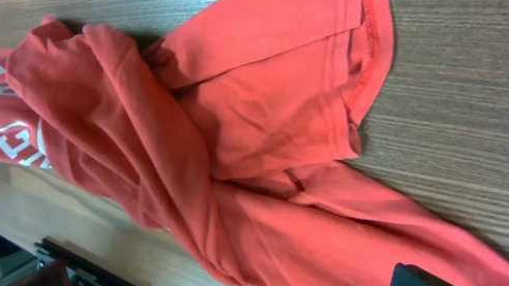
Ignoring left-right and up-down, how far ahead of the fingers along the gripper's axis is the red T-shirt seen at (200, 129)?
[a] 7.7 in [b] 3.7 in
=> a
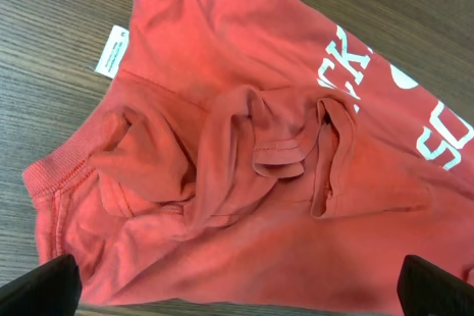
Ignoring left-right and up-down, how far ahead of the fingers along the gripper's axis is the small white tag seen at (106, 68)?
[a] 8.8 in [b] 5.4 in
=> b
